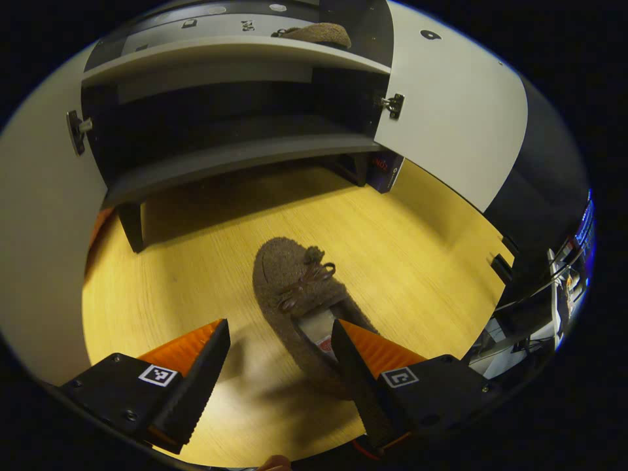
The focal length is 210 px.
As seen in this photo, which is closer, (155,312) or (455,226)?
(155,312)

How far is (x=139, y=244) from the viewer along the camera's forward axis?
226mm

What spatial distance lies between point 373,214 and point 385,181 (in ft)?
0.34

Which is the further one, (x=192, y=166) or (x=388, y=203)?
(x=388, y=203)

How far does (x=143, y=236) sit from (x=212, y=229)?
0.398 feet

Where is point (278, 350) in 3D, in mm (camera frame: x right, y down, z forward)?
(-34, 139, 190)

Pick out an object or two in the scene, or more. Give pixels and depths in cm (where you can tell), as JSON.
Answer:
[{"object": "brown fuzzy slipper", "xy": [301, 301]}, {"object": "wooden floor", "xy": [178, 275], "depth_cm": 22.4}, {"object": "shoe cabinet", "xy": [230, 157], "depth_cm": 23.2}]

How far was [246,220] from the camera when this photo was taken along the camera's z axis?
317 millimetres

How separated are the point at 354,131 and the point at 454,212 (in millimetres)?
352

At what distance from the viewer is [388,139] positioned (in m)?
0.32

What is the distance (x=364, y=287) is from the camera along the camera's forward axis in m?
0.27

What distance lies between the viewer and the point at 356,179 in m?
0.44

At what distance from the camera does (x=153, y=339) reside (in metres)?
0.15

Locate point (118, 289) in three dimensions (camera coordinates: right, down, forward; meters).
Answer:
(-0.261, 0.084, 0.180)

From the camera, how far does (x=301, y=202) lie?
0.37 meters

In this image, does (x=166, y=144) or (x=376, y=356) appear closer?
(x=376, y=356)

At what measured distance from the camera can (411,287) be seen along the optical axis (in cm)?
28.1

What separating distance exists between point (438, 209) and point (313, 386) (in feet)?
1.63
